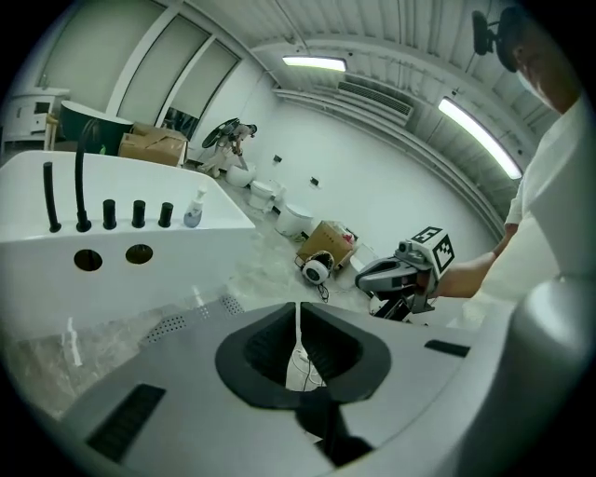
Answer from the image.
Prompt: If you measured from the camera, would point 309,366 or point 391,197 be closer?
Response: Point 309,366, I think.

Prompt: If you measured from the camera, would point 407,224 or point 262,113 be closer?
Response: Point 407,224, I think.

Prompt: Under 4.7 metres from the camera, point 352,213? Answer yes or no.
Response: Yes.

